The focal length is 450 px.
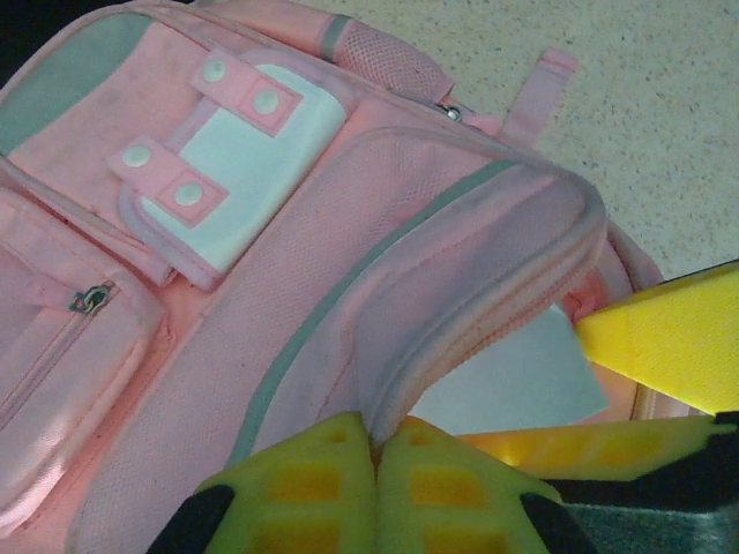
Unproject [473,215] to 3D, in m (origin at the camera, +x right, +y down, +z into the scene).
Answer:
(0.029, -0.017, 0.125)

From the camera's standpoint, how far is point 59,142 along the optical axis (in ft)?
0.727

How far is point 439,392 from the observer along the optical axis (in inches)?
6.92

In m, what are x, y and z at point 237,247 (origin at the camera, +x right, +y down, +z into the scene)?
(-0.058, -0.013, 0.198)

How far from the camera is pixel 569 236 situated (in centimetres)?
10.2

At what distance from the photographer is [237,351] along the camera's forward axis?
17.2cm

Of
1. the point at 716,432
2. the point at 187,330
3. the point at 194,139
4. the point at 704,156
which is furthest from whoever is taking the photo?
the point at 704,156

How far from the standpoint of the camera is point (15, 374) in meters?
0.185

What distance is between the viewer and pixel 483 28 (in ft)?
1.157

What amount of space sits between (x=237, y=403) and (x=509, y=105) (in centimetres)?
28.9

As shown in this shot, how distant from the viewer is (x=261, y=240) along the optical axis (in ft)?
0.643

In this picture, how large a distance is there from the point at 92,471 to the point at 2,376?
57mm

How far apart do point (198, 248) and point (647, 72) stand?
360 millimetres

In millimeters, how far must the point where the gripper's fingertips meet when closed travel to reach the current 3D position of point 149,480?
108

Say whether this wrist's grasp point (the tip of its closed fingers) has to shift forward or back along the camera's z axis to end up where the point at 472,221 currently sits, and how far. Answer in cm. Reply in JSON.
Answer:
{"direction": "forward", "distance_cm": 3.1}

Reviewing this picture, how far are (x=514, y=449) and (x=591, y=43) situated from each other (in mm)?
370

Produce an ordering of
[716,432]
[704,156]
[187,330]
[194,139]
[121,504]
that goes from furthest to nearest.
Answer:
[704,156], [194,139], [187,330], [121,504], [716,432]

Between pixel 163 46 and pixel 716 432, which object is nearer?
pixel 716 432

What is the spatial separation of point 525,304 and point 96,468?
17.5 cm

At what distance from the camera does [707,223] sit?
12.50 inches

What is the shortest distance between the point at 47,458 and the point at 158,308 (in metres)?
0.068

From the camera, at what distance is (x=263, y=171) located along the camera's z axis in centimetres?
21.0

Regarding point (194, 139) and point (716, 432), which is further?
point (194, 139)

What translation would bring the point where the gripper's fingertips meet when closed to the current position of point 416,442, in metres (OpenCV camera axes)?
(0.007, -0.005, -0.015)

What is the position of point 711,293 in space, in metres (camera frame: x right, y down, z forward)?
(0.112, 0.006, 0.145)

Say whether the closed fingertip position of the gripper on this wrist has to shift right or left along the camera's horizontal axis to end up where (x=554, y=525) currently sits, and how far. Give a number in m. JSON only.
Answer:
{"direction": "right", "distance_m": 0.022}

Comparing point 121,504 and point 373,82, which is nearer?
point 121,504
